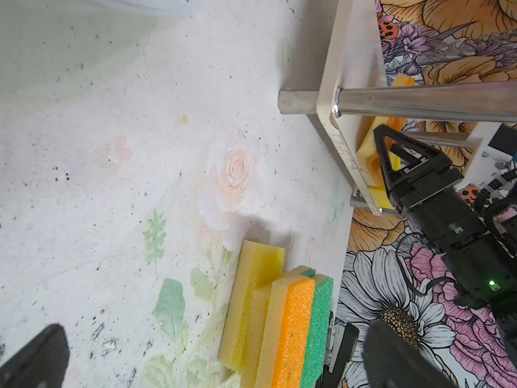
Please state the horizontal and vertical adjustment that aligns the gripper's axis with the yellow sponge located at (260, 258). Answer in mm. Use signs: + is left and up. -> -41, -125
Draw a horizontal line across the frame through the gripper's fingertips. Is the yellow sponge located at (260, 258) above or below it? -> above
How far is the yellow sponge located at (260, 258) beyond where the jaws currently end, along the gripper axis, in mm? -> 174
